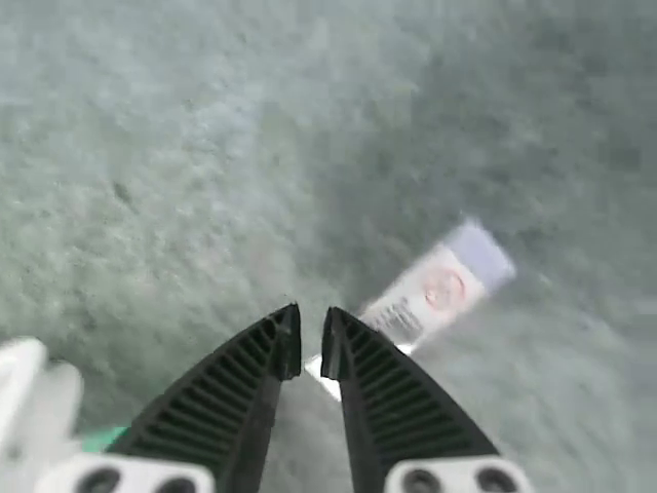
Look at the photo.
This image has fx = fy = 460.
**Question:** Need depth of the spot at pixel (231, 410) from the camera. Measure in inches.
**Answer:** Approximately 3.6 inches.

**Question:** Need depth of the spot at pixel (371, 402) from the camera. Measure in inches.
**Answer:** Approximately 3.8 inches.

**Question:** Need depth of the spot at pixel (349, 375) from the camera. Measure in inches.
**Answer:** Approximately 4.2 inches.

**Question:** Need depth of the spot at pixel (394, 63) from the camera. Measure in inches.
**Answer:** Approximately 5.4 inches.

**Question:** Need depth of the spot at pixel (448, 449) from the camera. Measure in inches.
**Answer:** Approximately 3.4 inches.

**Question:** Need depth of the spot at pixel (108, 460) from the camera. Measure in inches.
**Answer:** Approximately 2.9 inches.

